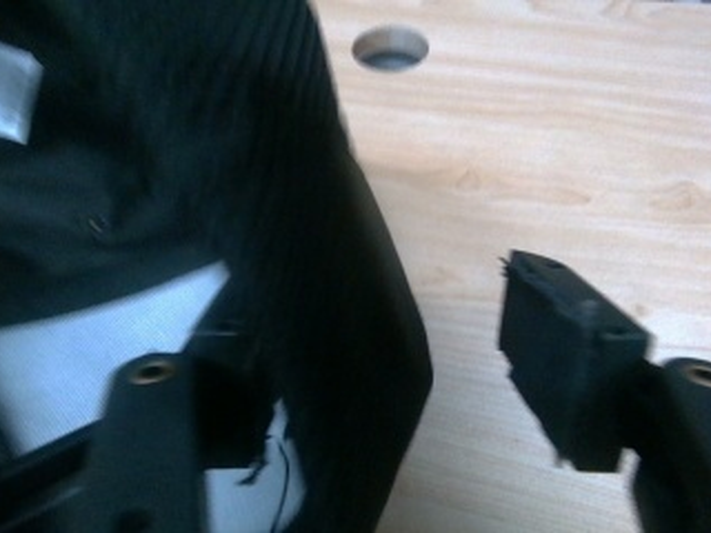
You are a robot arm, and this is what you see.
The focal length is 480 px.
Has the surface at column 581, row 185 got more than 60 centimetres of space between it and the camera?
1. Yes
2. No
2.
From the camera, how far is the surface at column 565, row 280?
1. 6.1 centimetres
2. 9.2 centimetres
2.
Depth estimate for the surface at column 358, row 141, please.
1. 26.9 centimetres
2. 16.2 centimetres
1.
